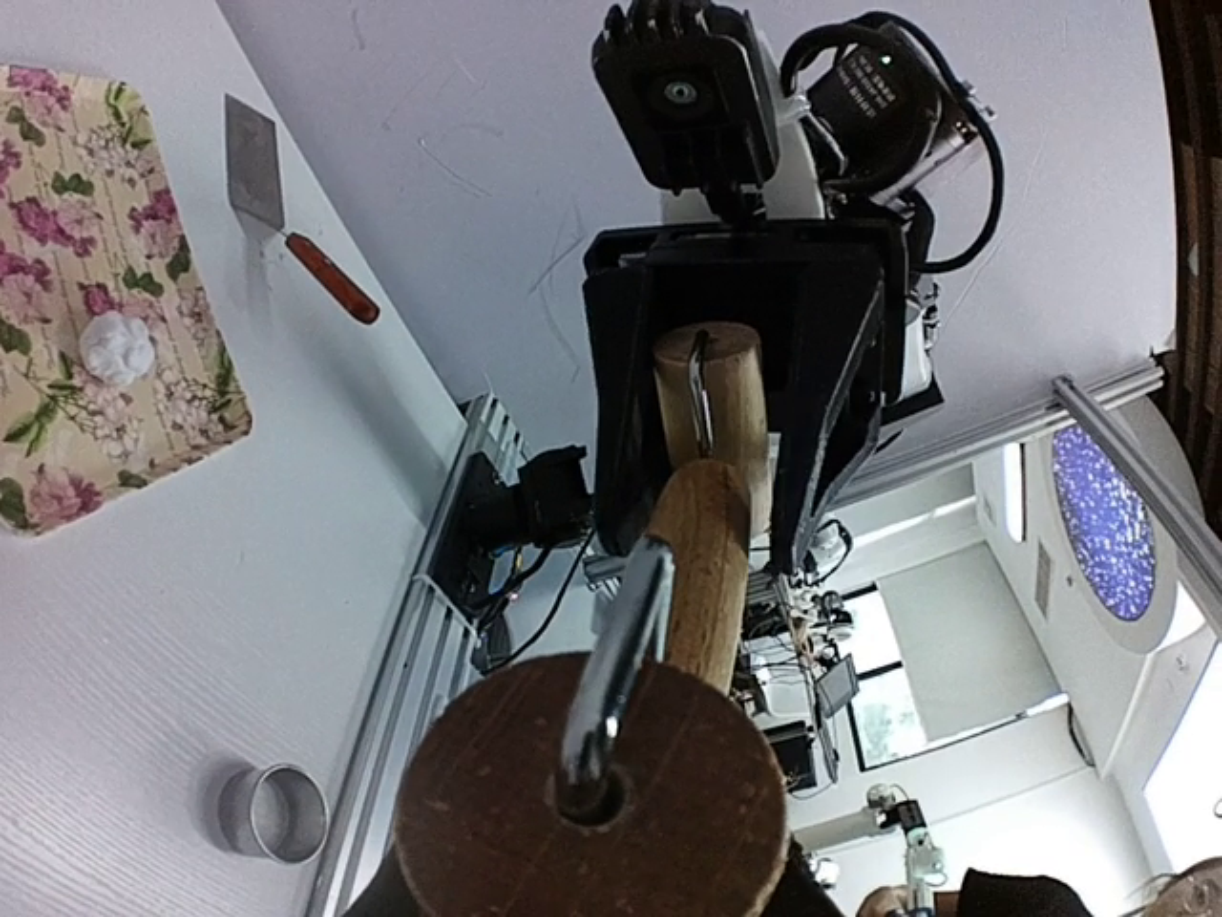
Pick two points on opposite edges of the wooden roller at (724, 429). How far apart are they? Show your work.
Real size: about 2.6 cm
Endpoints: (664, 435), (767, 425)
Size in the image = sqrt((767 - 664)^2 + (435 - 425)^2) = 103 px
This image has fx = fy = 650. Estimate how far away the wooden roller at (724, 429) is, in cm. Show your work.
Depth = focal length * real size / size in the image = 650 * 2.6 / 103 = 16.4 cm
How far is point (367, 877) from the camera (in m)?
0.353
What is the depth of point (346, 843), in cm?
35.5
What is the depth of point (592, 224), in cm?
66.1
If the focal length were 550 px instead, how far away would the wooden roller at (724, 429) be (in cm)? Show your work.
Depth = focal length * real size / size in the image = 550 * 2.6 / 103 = 13.9 cm
